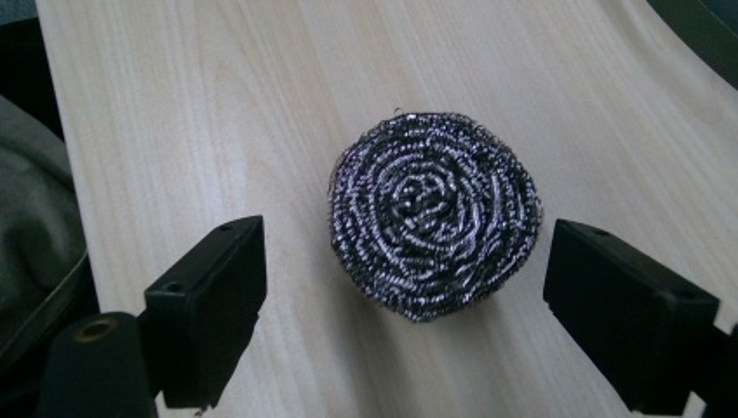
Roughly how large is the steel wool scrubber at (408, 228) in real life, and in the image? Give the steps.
True size ~ 5.7 cm
Endpoints: (348, 275), (509, 150)
Size in the image = sqrt((509 - 348)**2 + (275 - 150)**2) = 204 px
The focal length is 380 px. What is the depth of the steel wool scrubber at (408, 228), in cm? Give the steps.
Depth = focal length * true size / size in the image = 380 * 5.7 / 204 = 10.6 cm
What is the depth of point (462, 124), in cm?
11.1
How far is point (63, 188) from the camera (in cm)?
24.3
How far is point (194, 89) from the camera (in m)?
0.153
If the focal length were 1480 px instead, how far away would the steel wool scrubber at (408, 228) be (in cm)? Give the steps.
Depth = focal length * true size / size in the image = 1480 * 5.7 / 204 = 41.4 cm
